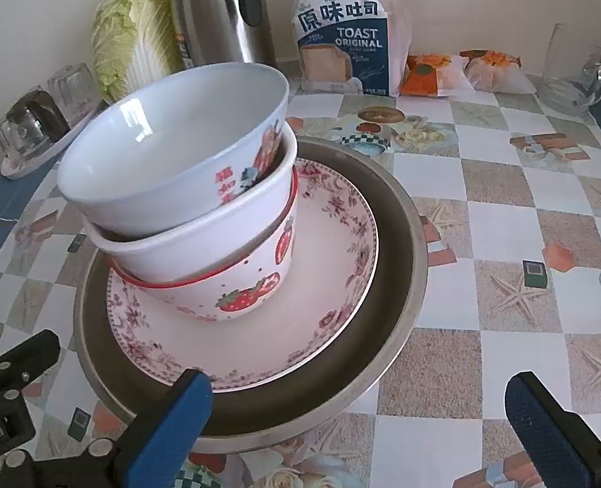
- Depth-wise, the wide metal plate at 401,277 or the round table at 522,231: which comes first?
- the wide metal plate
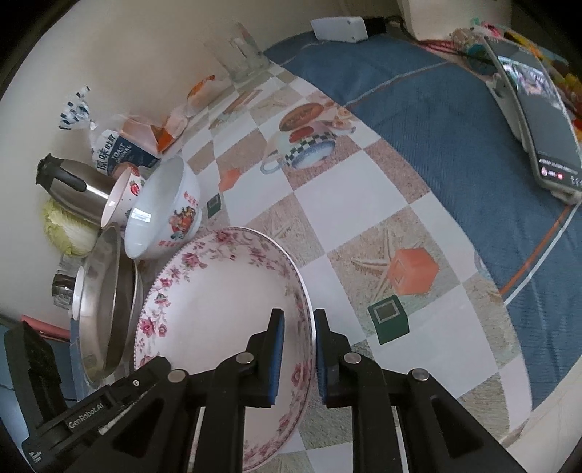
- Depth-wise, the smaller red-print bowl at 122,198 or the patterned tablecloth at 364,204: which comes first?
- the patterned tablecloth
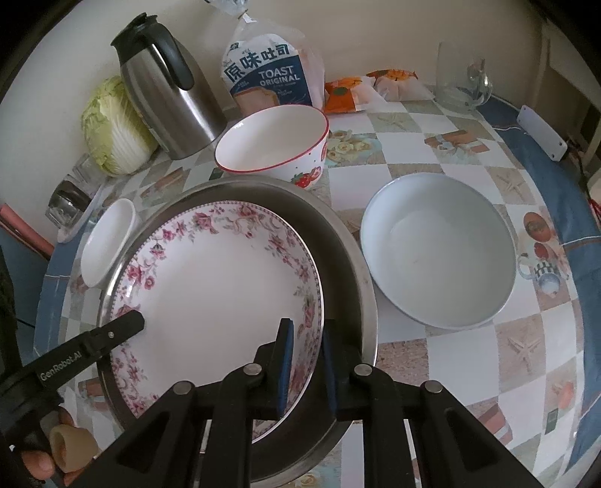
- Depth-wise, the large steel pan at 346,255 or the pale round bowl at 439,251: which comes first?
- the large steel pan
